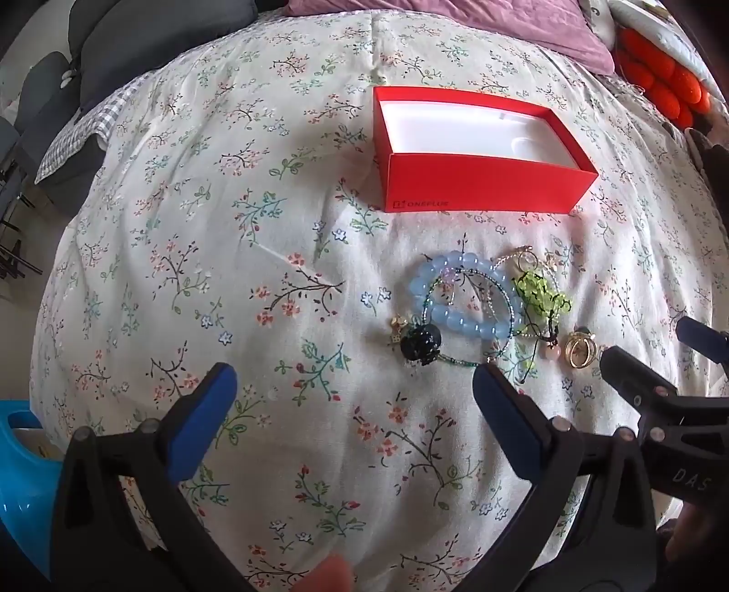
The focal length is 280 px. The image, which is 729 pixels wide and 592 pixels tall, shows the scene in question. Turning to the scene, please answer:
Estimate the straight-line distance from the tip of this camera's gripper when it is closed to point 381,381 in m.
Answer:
0.033

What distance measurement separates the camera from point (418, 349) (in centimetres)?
14.7

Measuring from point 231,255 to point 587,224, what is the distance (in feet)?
0.987

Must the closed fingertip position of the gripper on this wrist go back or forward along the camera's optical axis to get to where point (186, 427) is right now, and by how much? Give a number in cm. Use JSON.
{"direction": "back", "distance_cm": 6.7}

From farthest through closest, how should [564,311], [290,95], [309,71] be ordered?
[309,71] > [290,95] > [564,311]

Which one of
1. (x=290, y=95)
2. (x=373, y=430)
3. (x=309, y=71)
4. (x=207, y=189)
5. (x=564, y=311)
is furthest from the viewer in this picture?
(x=309, y=71)

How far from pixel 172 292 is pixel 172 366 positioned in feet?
0.184

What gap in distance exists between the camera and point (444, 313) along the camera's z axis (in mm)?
168

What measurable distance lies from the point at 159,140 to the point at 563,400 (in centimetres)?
53.4

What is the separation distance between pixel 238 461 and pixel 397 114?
0.875 feet

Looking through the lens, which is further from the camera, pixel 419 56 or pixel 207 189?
pixel 419 56

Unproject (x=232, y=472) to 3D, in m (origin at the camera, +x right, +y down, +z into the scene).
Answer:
(-0.071, 0.110, 0.128)

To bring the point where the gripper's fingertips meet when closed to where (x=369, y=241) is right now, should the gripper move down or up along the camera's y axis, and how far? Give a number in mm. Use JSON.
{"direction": "up", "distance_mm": 65}

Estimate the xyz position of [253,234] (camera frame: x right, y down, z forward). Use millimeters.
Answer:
(-71, -37, 192)

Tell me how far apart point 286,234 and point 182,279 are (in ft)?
0.284

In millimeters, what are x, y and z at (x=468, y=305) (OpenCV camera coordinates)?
(74, 12, 168)

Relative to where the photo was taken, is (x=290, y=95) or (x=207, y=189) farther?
(x=290, y=95)

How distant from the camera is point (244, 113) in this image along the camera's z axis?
25.5 centimetres

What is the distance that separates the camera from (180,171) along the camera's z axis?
0.785ft

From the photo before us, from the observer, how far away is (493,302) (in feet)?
0.548

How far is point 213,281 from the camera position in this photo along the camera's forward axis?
17.9 centimetres

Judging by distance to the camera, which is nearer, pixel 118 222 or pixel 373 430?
pixel 373 430

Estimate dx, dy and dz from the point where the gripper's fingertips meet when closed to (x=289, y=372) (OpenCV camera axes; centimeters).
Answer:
(-3.6, 1.5, 2.2)

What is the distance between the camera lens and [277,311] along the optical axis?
0.168 metres

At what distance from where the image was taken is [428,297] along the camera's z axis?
172 mm

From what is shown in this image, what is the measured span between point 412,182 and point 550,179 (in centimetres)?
10.8

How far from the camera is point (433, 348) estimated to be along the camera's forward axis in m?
0.147
